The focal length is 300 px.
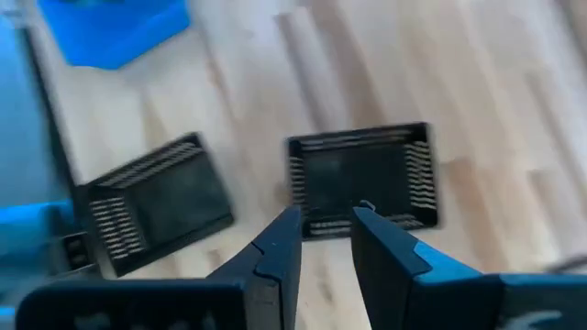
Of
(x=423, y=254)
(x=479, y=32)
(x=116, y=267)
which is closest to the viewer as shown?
(x=423, y=254)

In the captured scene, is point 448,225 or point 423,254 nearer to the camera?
point 423,254

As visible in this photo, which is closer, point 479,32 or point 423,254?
point 423,254

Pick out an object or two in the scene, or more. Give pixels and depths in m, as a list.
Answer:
- black basket [362, 179]: 0.366 m

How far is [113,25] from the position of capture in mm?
382

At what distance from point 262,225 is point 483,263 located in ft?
0.895

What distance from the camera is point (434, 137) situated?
14.38 inches

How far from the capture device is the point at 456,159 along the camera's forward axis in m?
0.363

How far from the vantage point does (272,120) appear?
0.377 m

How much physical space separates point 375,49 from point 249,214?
0.261m

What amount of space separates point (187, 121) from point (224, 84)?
67 mm

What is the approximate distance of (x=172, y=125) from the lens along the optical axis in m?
0.384

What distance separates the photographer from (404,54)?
0.372m

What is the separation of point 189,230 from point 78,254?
131 millimetres

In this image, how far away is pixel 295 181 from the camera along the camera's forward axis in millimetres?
345

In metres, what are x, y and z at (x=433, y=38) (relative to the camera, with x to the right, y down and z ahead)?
(0.169, -0.160, 0.371)

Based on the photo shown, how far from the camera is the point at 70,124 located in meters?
0.392

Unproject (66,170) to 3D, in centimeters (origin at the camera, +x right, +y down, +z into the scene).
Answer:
(-30.7, 0.6, 38.8)
